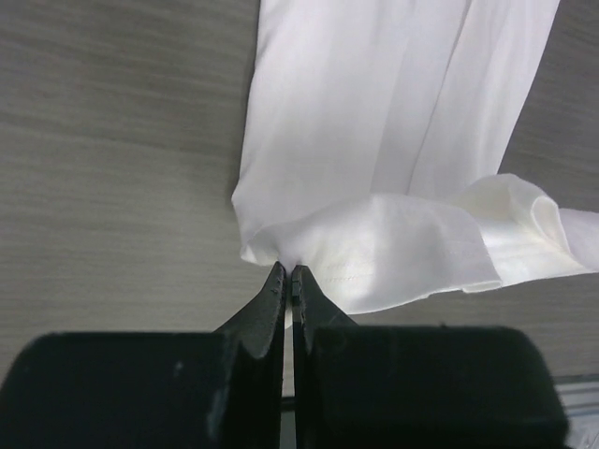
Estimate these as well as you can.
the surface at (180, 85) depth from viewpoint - 24.8 cm
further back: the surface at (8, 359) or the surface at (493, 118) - the surface at (493, 118)
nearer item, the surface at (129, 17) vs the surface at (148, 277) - the surface at (129, 17)
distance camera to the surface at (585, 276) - 46.5 cm
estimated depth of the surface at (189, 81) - 24.9 cm
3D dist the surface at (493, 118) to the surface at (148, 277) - 33.1 cm
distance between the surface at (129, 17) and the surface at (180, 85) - 4.8 cm
